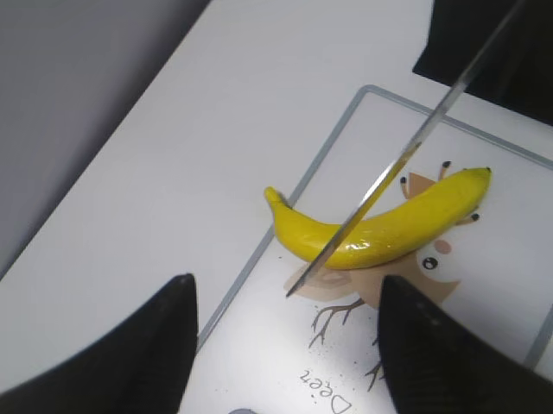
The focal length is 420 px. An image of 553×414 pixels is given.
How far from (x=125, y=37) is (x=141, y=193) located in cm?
15.9

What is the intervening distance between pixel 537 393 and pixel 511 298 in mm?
297

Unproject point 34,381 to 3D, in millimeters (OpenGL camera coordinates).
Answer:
(-40, -31, -70)

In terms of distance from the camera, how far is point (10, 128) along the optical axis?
1.213 feet

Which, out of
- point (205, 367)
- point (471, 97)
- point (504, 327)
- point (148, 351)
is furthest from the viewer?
point (471, 97)

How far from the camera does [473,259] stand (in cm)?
33.8

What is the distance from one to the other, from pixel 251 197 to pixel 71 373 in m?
0.327

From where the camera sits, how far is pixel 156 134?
0.442 meters

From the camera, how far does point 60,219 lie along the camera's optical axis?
43.3 centimetres

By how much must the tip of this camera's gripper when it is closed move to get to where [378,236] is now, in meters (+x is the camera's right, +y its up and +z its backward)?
(0.074, 0.000, -0.202)

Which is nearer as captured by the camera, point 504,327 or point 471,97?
point 504,327

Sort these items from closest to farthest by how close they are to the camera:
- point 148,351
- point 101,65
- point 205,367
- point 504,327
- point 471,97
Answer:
point 148,351
point 504,327
point 205,367
point 471,97
point 101,65

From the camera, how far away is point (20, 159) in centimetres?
39.0

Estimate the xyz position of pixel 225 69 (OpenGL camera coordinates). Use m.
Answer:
(-0.057, 0.132, -0.450)

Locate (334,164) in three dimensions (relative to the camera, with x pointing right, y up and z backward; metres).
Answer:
(0.051, 0.027, -0.388)

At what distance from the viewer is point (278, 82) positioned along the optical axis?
43.2 cm

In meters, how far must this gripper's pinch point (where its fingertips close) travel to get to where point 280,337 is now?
0.243

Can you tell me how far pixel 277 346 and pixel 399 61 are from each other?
0.935 feet

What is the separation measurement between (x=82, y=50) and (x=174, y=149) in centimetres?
12.1

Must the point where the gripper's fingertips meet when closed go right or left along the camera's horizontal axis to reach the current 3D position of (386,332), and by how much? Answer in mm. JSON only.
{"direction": "right", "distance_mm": 26}

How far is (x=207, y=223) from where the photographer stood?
0.398 meters

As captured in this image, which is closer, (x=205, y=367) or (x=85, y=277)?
(x=205, y=367)

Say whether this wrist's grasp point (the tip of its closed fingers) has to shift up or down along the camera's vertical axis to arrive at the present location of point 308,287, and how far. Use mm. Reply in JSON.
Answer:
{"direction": "down", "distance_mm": 47}

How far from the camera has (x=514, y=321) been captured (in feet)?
1.047

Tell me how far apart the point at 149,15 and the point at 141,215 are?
209 millimetres

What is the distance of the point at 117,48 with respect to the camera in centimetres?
42.7

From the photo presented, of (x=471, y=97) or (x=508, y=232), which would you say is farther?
(x=471, y=97)
